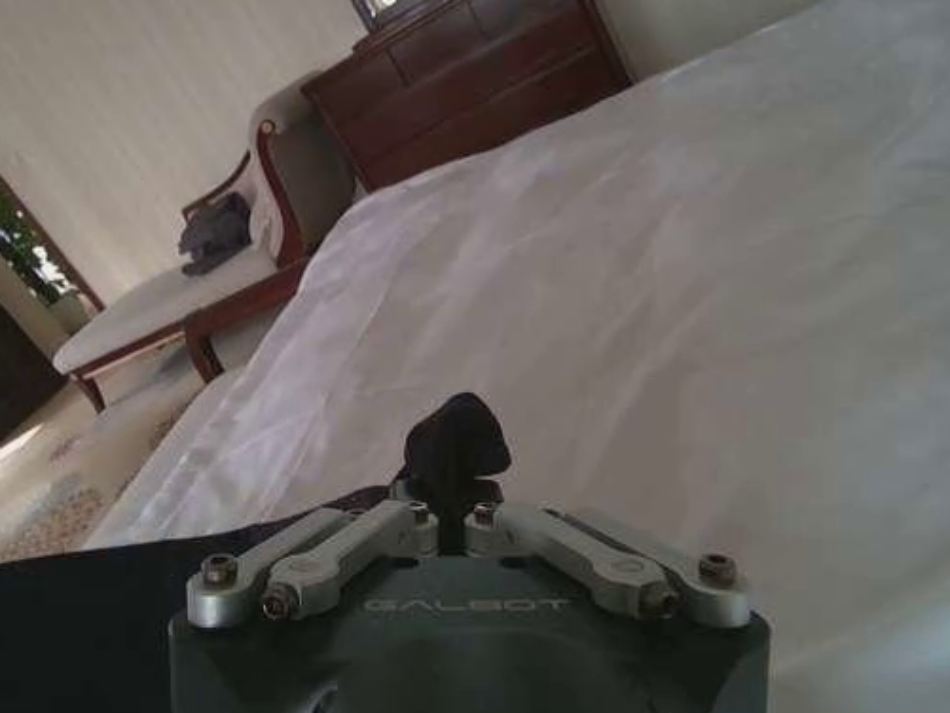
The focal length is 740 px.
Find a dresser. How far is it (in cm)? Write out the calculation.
Location: (503, 52)
Opposite edges: (331, 130), (594, 5)
Span in the image = √((594 − 331)² + (130 − 5)²) = 291 px
Actual span ≈ 113.2 cm
Distance from the camera = focal length × actual span / span in the image = 740 × 113.2 / 291 = 287.9 cm
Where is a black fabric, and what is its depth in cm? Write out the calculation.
Location: (217, 230)
Opposite edges: (183, 253), (249, 209)
Span in the image = √((249 − 183)² + (253 − 209)²) = 79 px
Actual span ≈ 38.2 cm
Distance from the camera = focal length × actual span / span in the image = 740 × 38.2 / 79 = 357.8 cm
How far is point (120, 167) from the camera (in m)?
4.00
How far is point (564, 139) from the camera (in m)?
1.25
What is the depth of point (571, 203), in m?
0.97
